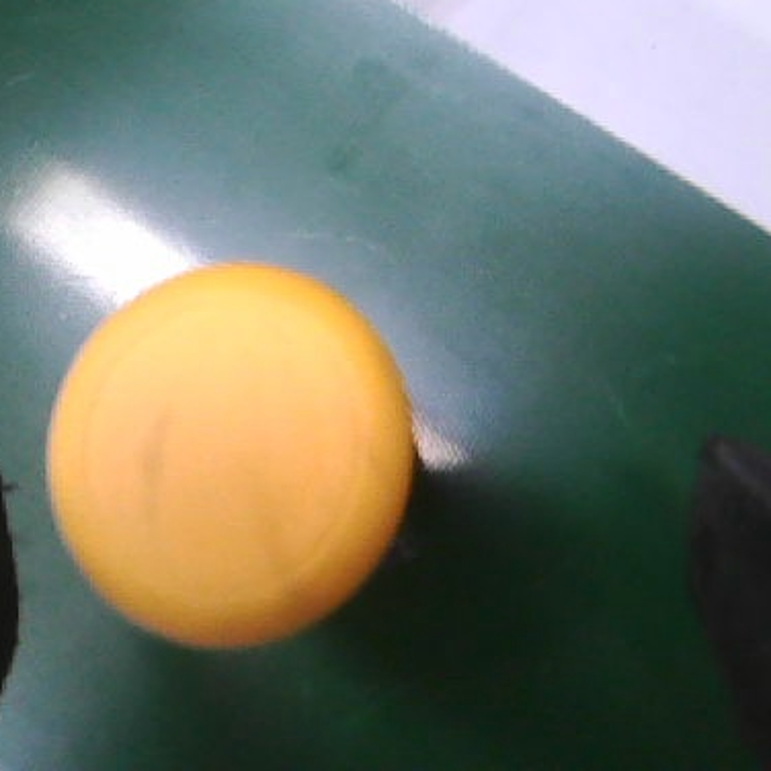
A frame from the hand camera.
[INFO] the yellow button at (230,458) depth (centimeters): 10.1
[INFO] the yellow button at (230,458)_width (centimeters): 3.8
